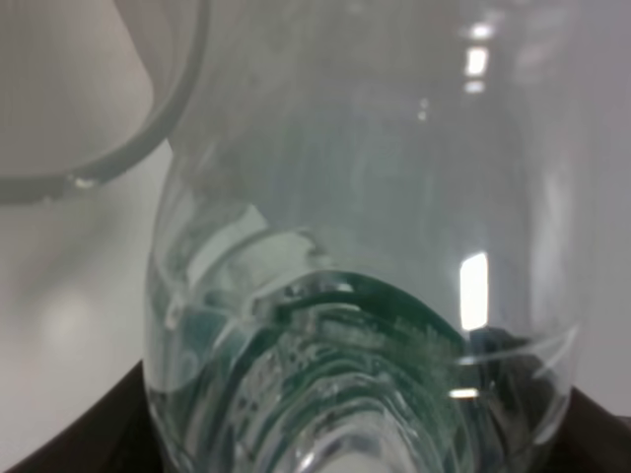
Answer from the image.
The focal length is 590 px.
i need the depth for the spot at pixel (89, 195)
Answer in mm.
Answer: Approximately 206mm.
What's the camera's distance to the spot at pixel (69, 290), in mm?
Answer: Around 199mm.
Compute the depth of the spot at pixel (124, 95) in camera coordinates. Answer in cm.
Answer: The camera is 22.2cm from the spot at pixel (124, 95).
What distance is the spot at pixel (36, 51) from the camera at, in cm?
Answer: It's roughly 19.6cm from the lens.
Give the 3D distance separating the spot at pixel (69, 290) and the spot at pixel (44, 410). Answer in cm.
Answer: Around 3.9cm.
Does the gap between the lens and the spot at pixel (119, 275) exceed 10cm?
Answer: Yes
